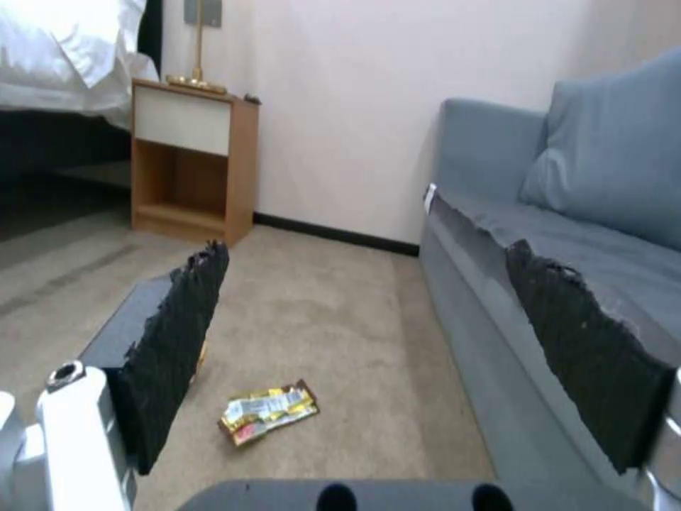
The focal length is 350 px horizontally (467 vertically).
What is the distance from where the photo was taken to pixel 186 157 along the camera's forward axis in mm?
1606

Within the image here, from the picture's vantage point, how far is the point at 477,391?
725mm

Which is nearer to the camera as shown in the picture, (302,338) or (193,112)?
(302,338)

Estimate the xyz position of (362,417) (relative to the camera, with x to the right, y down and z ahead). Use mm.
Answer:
(43, 244, 692)

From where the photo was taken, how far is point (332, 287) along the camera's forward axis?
1.21 meters

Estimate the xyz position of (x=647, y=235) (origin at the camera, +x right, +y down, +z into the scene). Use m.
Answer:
(0.868, -0.042, 0.972)

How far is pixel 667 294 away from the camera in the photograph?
17.95 inches

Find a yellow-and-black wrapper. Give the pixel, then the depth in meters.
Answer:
(268, 414), 0.633 meters

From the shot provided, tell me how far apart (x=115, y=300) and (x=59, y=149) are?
516 millimetres

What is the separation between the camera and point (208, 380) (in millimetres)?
705

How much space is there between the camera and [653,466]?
7.4 centimetres

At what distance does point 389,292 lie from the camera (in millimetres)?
1258

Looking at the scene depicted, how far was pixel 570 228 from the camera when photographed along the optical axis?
87.8 cm

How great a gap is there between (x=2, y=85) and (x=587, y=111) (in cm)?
177.2

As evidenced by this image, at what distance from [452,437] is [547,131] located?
1168 millimetres

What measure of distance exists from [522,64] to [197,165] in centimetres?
151.4

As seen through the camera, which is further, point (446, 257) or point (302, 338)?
point (446, 257)

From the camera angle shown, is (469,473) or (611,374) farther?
(469,473)
